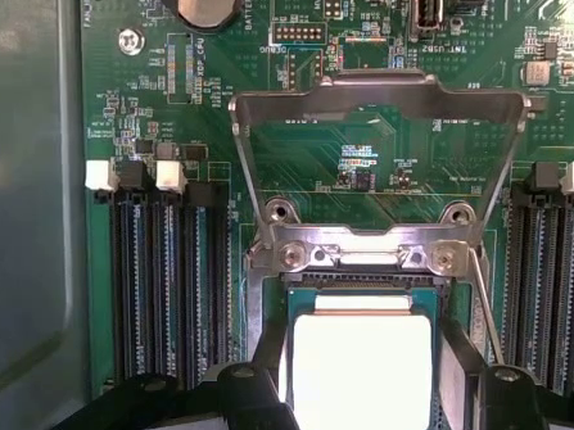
1. Camera-to-spot at pixel 538,290 range in inches?
5.9
2. What's the depth of the spot at pixel 379,120 in this frame in inches?
6.0
3. please estimate depth for the spot at pixel 122,87
In inches, please.
6.3
4. What is the distance between the camera and the spot at pixel 504,277 in inches?
6.0
5. Quick one: depth of the spot at pixel 43,116 in inches?
5.8
